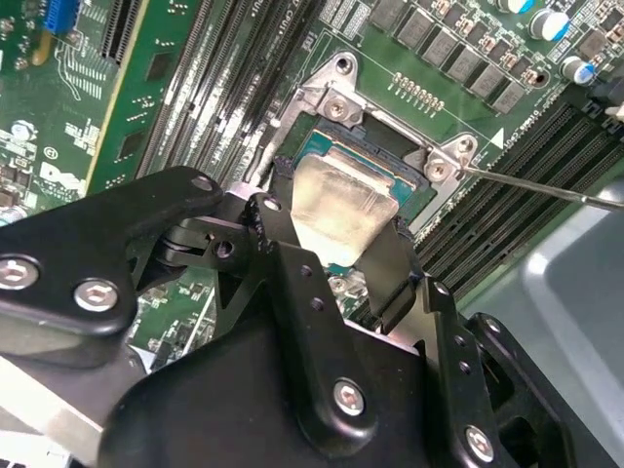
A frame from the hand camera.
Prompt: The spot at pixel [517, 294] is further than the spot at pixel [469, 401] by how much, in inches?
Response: 4.0 in

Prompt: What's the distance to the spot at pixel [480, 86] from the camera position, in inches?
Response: 5.1 in

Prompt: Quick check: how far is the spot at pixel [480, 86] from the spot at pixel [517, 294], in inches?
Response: 3.9 in

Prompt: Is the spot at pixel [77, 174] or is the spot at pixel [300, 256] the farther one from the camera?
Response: the spot at pixel [77, 174]

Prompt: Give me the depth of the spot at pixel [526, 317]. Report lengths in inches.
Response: 6.6 in

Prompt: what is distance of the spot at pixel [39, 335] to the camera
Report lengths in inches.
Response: 2.1 in

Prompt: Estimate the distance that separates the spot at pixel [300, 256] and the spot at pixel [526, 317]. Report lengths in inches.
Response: 5.0 in

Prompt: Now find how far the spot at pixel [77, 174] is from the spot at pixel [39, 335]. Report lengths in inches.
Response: 4.9 in

